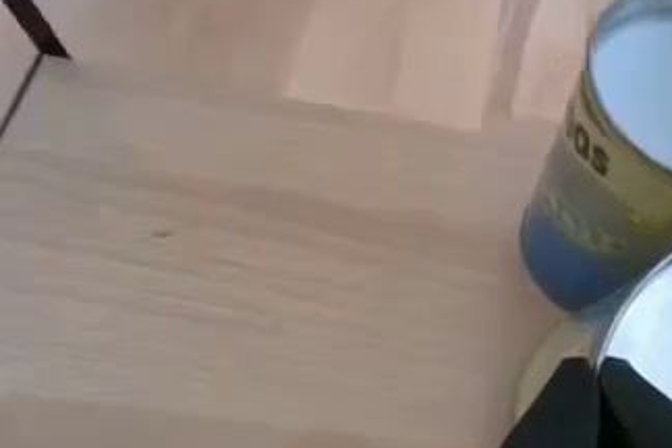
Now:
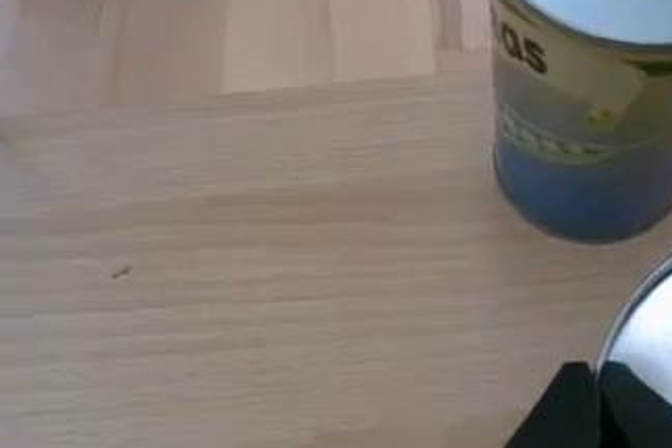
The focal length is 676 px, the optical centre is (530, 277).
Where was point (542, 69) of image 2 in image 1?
[602, 171]
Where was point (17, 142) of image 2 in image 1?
[97, 90]
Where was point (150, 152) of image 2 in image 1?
[216, 133]
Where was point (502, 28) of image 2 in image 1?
[577, 128]
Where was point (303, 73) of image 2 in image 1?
[363, 97]
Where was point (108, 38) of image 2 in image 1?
[193, 15]
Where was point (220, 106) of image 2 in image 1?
[290, 111]
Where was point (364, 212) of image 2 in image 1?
[395, 240]
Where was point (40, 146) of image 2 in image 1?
[117, 100]
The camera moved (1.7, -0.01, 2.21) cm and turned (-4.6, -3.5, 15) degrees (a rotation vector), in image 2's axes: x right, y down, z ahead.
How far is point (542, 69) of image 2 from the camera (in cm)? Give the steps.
Same point in image 1: (602, 171)
Lens distortion: small
Corrected for the turn = (602, 171) rotated by (4.6, 3.5, -15) degrees = (607, 93)
Parallax in x = 607 − 542 = 65 px
Pixels from centre = 607 − 530 = 77 px
Depth = (focal length × move right − pixels from centre × move ahead) ÷ parallax = (676 × 1.7 − 77 × 2.21) ÷ 65 = (1149.2 − 170.17) ÷ 65 = 979.03 ÷ 65 = 15.1 cm
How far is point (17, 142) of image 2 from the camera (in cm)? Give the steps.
Same point in image 1: (97, 90)
Lens distortion: too large to triangulate
Depth by eye ≈ 23.2 cm
